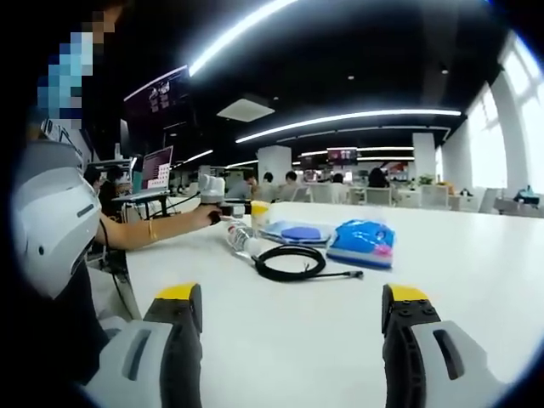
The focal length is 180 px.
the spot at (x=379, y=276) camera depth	0.8 ft
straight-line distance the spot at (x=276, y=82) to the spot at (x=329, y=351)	12.3 ft
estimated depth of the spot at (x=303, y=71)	8.3 ft
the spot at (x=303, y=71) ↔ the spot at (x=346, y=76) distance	2.6 ft
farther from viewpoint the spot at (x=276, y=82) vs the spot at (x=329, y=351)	the spot at (x=276, y=82)
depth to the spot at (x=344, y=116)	13.6 ft
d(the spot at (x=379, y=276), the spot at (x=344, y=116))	15.6 ft
